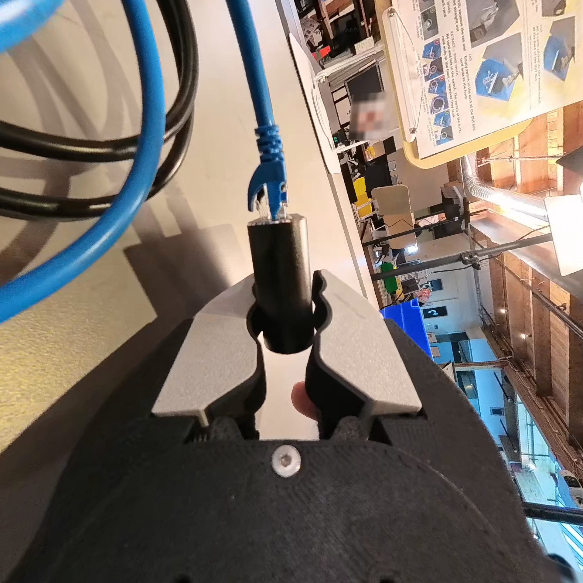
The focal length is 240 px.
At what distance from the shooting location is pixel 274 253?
8.5cm

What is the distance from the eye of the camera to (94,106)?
0.10 metres

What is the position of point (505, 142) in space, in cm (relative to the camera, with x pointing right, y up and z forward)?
(422.7, 294.9, 483.3)

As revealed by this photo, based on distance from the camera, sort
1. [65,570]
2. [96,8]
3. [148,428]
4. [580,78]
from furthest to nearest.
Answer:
1. [580,78]
2. [96,8]
3. [148,428]
4. [65,570]

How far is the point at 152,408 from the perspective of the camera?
0.06 metres

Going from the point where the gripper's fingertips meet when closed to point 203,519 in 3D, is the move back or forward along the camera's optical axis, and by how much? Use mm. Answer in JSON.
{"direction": "back", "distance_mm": 102}

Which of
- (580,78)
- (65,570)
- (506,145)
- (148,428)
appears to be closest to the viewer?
(65,570)

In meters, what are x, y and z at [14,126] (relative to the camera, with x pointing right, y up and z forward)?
(-0.068, 0.040, 0.060)

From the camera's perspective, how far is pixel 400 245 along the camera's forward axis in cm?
217.8

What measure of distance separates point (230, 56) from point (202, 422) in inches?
11.00

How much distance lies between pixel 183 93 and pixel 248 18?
38 millimetres

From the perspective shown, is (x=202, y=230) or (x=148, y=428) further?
(x=202, y=230)

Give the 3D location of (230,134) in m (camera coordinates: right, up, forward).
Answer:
(-0.046, 0.119, 0.185)

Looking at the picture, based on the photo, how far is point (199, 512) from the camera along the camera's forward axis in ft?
0.14

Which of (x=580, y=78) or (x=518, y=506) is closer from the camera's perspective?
(x=518, y=506)

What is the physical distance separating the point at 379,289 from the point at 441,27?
155.2cm

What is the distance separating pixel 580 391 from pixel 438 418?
22.642ft

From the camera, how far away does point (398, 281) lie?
2247mm

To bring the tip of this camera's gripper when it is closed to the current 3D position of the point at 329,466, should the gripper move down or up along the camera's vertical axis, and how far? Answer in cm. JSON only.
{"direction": "down", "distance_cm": 4.4}

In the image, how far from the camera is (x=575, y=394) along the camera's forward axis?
4.40 m

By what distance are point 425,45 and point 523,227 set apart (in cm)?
544.9

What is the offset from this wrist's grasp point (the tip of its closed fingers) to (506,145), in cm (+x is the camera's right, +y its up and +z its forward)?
(417.6, 283.1, 461.6)

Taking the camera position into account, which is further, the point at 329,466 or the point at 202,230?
the point at 202,230

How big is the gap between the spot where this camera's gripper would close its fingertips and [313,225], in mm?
196

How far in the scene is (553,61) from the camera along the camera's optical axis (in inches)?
17.47

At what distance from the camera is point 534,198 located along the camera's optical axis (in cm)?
351.7

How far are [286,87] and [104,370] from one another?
401 mm
